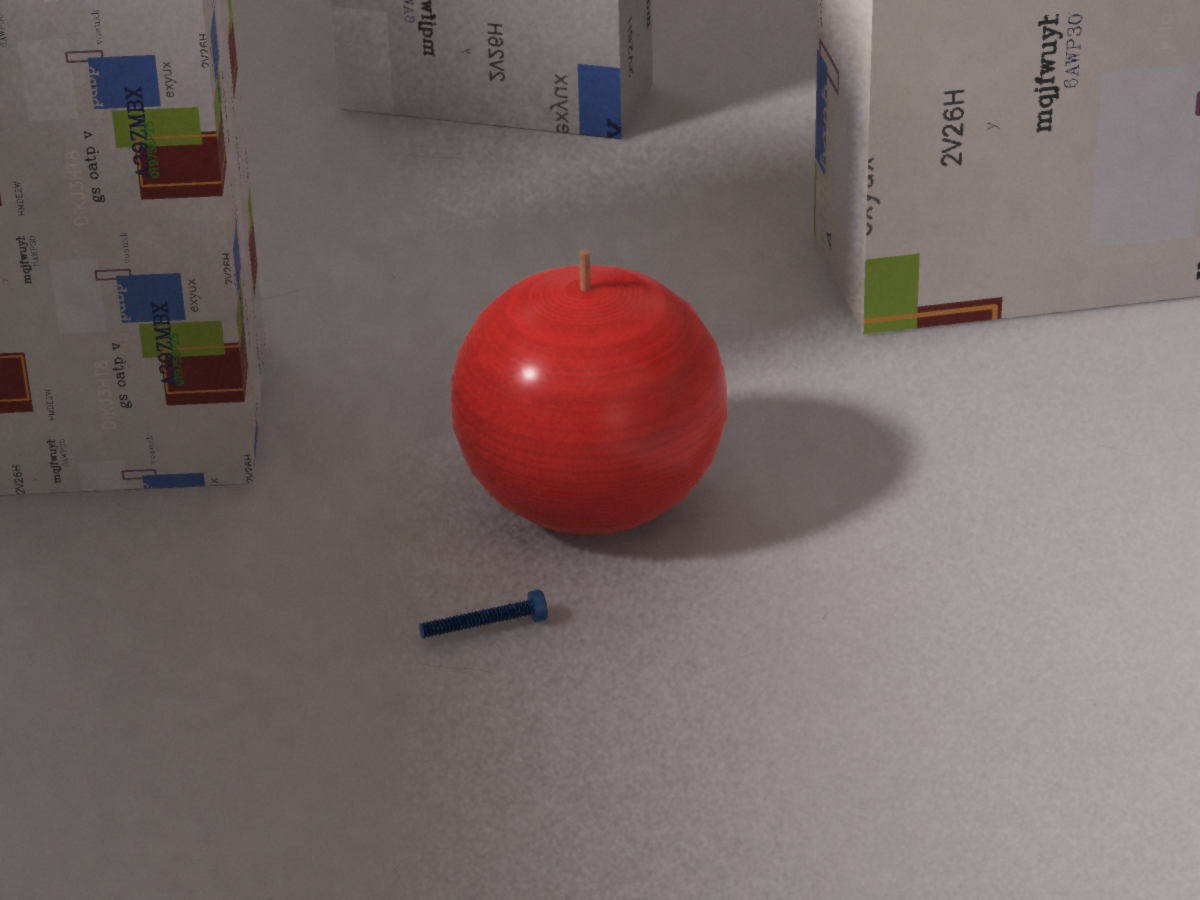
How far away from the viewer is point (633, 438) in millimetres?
711

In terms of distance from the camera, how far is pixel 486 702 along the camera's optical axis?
0.69 meters

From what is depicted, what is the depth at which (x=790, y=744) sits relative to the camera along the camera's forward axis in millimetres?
677

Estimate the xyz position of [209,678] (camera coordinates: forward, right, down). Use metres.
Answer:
(0.703, -0.092, 0.054)

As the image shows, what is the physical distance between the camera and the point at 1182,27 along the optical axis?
2.589 ft

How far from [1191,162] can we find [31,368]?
1.033 feet

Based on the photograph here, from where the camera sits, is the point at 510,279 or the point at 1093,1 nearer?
the point at 1093,1

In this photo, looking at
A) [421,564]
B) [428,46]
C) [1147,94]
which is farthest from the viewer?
[428,46]

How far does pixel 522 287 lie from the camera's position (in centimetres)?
73.3

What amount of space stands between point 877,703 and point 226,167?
8.15 inches

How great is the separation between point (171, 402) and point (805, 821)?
205 mm

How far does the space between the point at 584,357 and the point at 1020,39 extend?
16.0 cm

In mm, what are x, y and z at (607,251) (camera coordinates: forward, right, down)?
(867, 2, -58)

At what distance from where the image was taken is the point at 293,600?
0.73 m

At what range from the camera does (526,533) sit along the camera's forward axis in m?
0.75

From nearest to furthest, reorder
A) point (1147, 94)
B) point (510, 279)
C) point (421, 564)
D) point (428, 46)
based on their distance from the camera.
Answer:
point (421, 564)
point (1147, 94)
point (510, 279)
point (428, 46)

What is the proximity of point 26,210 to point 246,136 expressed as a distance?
216 millimetres

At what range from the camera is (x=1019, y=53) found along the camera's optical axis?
0.79m

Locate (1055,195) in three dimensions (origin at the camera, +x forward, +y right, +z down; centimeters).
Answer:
(81.0, 12.3, -6.9)

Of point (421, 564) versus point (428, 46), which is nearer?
point (421, 564)

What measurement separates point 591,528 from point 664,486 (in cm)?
2.2

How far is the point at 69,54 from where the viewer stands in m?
0.70
